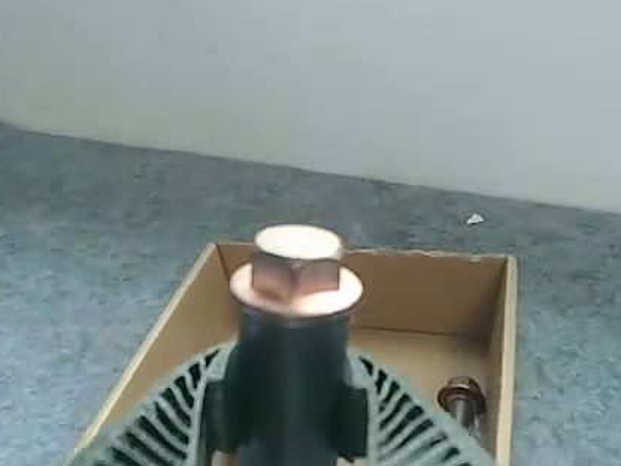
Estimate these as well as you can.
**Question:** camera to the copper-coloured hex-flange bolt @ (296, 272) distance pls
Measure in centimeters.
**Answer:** 10.4cm or so.

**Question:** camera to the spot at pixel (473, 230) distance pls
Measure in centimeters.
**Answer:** 41.4cm or so.

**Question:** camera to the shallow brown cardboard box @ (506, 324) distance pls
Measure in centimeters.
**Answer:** 26.8cm or so.

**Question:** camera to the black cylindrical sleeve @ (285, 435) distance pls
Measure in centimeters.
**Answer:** 11.3cm or so.

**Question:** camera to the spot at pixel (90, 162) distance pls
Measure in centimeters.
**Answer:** 57.7cm or so.

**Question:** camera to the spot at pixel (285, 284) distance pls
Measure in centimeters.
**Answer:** 10.6cm or so.

